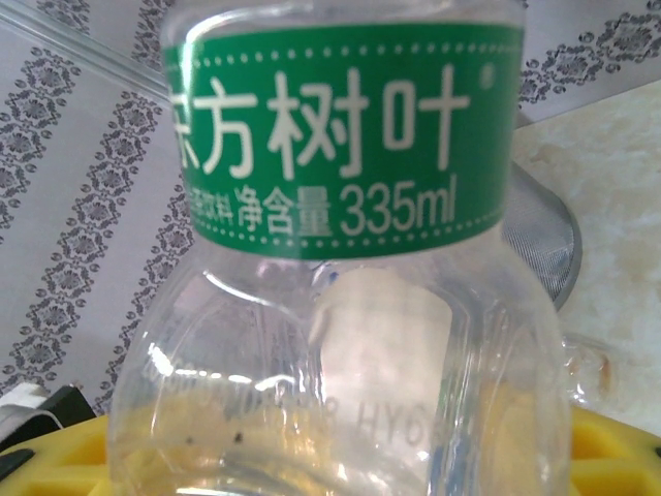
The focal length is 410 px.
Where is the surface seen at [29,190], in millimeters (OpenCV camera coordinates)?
(-469, -96, 625)

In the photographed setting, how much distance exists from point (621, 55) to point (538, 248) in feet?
0.745

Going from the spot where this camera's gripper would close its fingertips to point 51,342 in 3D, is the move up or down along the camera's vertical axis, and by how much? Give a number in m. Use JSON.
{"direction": "down", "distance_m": 0.106}

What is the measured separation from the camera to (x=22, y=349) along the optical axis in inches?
24.10

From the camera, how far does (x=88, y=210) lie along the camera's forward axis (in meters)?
0.665

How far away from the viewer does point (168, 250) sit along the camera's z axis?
2.389 feet

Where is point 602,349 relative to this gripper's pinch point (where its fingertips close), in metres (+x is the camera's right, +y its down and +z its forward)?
(0.268, 0.061, 0.304)

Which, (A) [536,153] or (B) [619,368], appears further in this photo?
(A) [536,153]

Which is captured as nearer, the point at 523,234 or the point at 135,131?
the point at 523,234

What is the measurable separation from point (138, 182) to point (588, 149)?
0.682m

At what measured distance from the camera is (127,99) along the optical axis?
2.302 feet

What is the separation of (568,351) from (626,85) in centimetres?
31.0

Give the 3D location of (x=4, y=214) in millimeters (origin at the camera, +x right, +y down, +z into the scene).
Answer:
(-494, -57, 608)

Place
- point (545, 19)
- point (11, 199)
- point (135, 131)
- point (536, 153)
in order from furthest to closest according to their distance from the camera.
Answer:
1. point (135, 131)
2. point (11, 199)
3. point (536, 153)
4. point (545, 19)

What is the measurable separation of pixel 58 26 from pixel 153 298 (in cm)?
46.0

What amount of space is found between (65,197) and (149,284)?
19.1 cm

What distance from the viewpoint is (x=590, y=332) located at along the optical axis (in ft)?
1.355

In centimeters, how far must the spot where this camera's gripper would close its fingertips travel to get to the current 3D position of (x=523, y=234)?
36.1

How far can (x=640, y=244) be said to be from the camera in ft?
1.315

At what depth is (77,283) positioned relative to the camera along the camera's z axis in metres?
0.654

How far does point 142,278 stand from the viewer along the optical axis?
2.310ft

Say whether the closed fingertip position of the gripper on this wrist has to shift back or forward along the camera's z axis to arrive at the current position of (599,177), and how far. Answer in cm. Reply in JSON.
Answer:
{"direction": "forward", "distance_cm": 36.6}

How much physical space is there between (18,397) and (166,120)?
669mm

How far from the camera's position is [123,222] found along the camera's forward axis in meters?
0.692

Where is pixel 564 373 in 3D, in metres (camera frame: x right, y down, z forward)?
(0.244, 0.127, 0.421)

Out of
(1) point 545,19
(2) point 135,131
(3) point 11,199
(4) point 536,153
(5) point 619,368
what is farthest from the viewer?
(2) point 135,131
